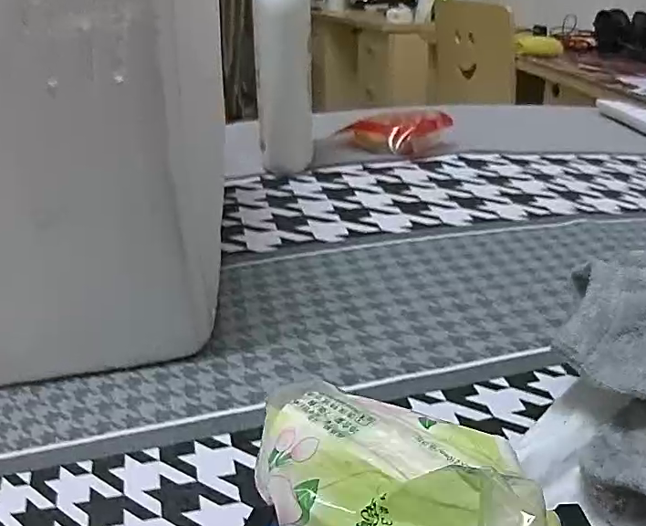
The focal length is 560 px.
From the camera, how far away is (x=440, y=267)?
0.868ft

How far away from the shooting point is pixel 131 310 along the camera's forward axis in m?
0.198

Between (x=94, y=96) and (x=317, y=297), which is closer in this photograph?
(x=94, y=96)

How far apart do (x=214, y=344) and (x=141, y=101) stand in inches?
4.00

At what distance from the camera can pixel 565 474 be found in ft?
0.445

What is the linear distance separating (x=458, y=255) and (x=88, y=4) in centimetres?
20.3

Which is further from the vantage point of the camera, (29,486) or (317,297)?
(317,297)

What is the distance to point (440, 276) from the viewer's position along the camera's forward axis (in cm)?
25.7

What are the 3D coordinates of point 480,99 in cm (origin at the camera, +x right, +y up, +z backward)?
(33.3, 37.1, -118.0)

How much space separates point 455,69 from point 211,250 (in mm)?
1170

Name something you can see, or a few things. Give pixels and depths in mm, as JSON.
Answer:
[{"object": "green plastic tissue pack", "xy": [411, 520], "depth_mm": 91}, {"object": "white foam box", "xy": [19, 146], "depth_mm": 163}, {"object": "red packet", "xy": [402, 132], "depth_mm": 408}, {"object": "white pump bottle", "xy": [284, 36], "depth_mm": 346}]

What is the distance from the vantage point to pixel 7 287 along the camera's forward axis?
0.609 feet

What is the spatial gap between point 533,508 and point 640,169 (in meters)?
0.405

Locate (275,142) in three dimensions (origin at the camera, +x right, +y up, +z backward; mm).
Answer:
(-34, 82, -379)

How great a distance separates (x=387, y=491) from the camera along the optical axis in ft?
0.318

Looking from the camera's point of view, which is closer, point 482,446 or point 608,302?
point 482,446

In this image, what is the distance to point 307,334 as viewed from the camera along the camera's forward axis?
0.731 feet

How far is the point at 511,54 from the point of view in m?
1.022
